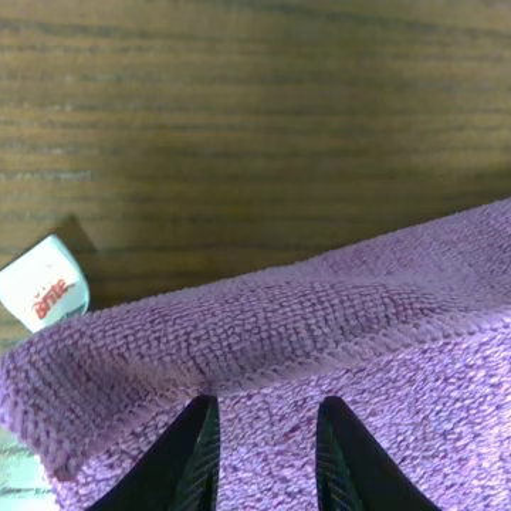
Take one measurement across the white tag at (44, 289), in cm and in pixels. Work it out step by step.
Actual size ≈ 2.0 cm
Endpoints: (12, 312), (78, 265)
Apparent size = √((78 − 12)² + (312 − 265)²) = 81 px
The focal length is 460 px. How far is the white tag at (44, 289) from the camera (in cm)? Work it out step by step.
Depth = focal length × actual size / apparent size = 460 × 2.0 / 81 = 11.4 cm
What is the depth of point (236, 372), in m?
0.101
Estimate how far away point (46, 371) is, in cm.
9.2
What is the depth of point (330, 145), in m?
0.125
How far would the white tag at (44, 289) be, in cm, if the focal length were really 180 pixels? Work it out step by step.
Depth = focal length × actual size / apparent size = 180 × 2.0 / 81 = 4.4 cm
